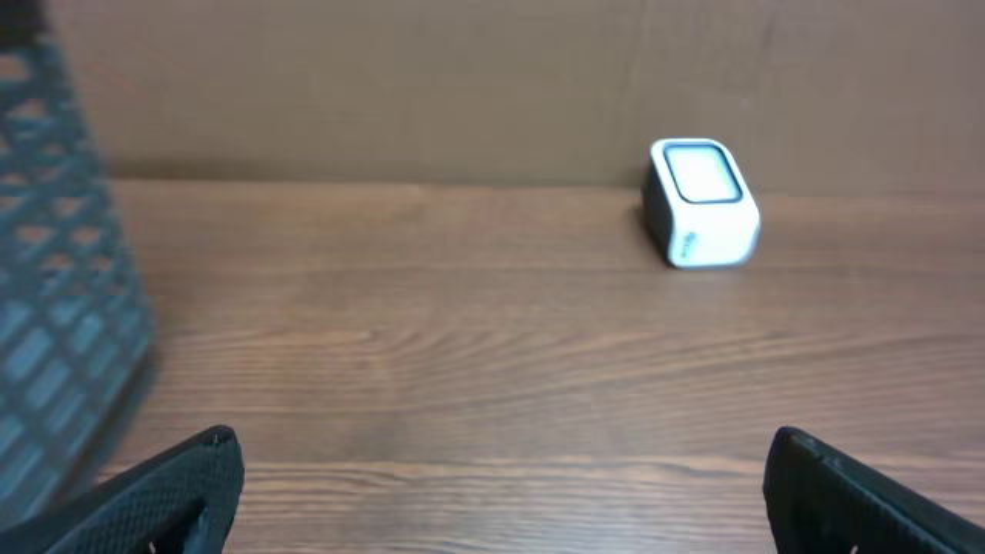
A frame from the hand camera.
Q1. Current distance from fingertips to the grey slatted basket at pixel x=73, y=302? Round it.
A1. About 30 centimeters.

